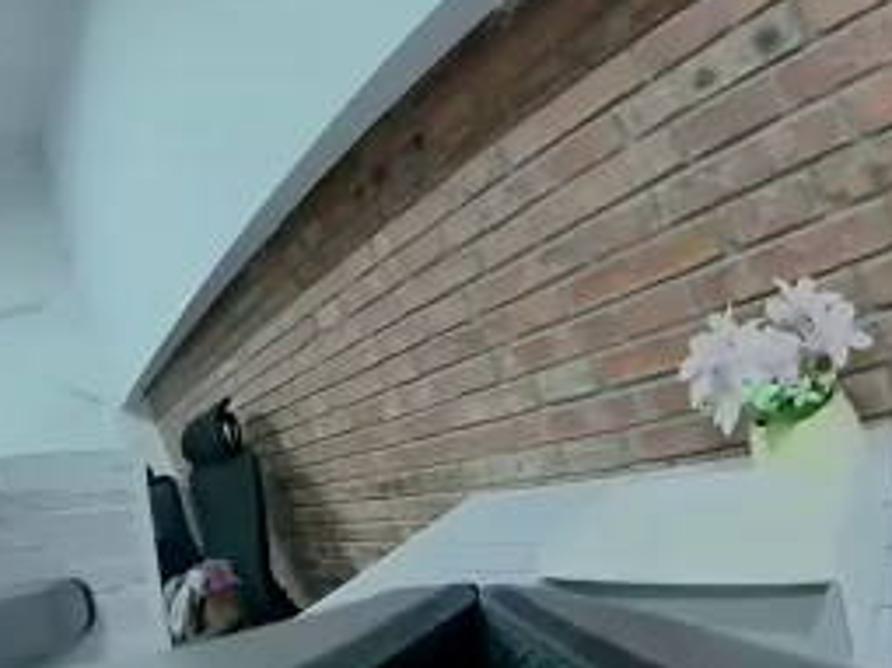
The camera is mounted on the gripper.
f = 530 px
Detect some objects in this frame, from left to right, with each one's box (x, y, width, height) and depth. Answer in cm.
1. black office chair: [182, 399, 119, 224], 144.2 cm
2. white flower: [679, 308, 66, 126], 51.0 cm
3. white flower: [738, 322, 67, 63], 46.8 cm
4. light green vase: [749, 388, 115, 91], 45.4 cm
5. white flower: [766, 276, 105, 98], 44.2 cm

